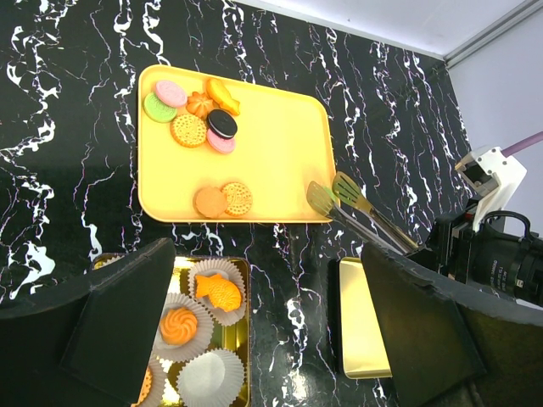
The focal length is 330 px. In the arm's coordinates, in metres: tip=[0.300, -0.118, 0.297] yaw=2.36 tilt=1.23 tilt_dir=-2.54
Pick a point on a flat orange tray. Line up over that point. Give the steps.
Flat orange tray: at (280, 127)
Going straight down, the gripper lands at: (158, 288)
Gap right in the image ~ 0.159 m
Gap up in the image ~ 0.261 m
Image right, in the arm's axes = (cos(yaw), sin(yaw)) = (cos(2.36), sin(2.36)) = (-0.710, 0.704)
Image up, in the arm's axes = (-sin(yaw), cos(yaw)) = (-0.704, -0.710)
Move = gap right * image right + gap up * image up = 0.159 * (-0.710, 0.704) + 0.261 * (-0.704, -0.710) = (-0.297, -0.073) m
Goal = tip + move = (0.300, -0.118) + (-0.297, -0.073) = (0.003, -0.191) m
Length of the move = sqrt((-0.297)**2 + (-0.073)**2) = 0.306 m
Lined up before moving (within 0.02 m)? 0.306 >= 0.02, so no
